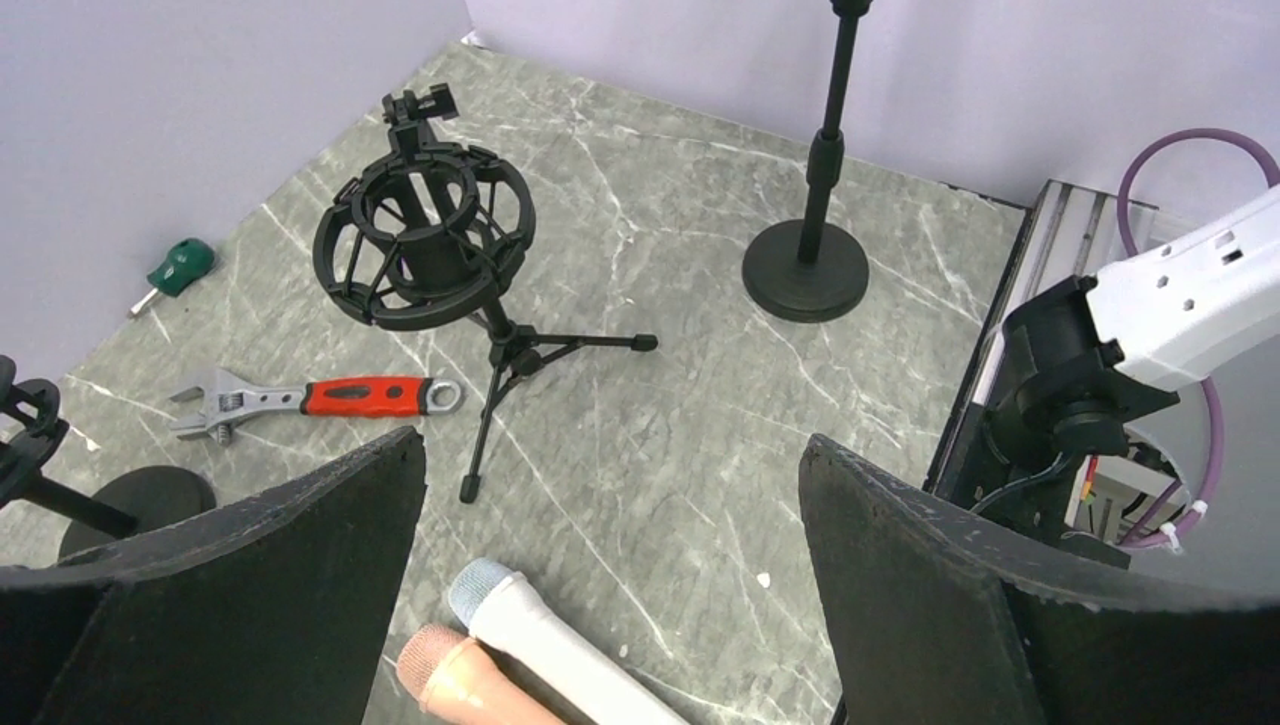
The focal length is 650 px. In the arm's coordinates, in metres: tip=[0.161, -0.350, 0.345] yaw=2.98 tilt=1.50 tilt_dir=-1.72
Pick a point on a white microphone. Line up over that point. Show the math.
White microphone: pixel (495, 603)
Spot straight below the gripper: (662, 687)
Error right in the picture ≈ -0.103 m
Error up in the picture ≈ 0.041 m
Picture right, in the arm's axes = (cos(yaw), sin(yaw)) = (cos(2.98), sin(2.98)) = (-0.987, 0.161)
Picture up, in the arm's axes = (-sin(yaw), cos(yaw)) = (-0.161, -0.987)
Move = error right · picture right + error up · picture up = -0.103 · (-0.987, 0.161) + 0.041 · (-0.161, -0.987) = (0.095, -0.057) m
Goal = tip + move = (0.161, -0.350) + (0.095, -0.057) = (0.256, -0.407) m
Distance to move = √(0.095² + (-0.057)²) = 0.111 m
Lined up before the move (within 0.02 m)? 0.111 ≥ 0.02, so no
